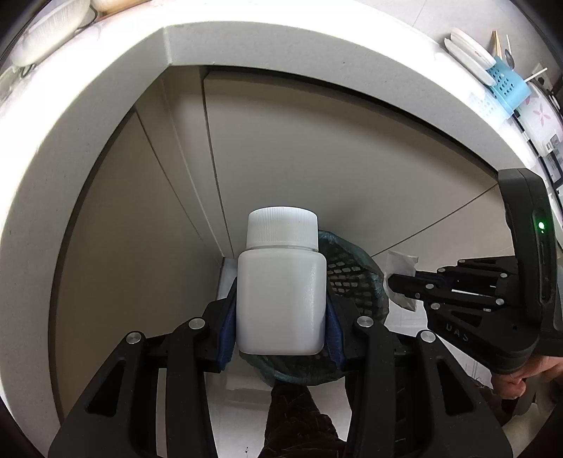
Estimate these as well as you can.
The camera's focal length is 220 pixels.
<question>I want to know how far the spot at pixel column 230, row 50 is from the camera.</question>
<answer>10.8 cm.</answer>
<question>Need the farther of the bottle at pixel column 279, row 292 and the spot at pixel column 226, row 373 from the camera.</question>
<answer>The spot at pixel column 226, row 373.</answer>
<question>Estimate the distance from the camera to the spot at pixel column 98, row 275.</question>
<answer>11.7 cm.</answer>
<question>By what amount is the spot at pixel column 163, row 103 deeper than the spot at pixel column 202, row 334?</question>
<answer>9.5 cm.</answer>
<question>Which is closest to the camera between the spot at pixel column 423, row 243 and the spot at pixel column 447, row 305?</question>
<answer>The spot at pixel column 447, row 305.</answer>
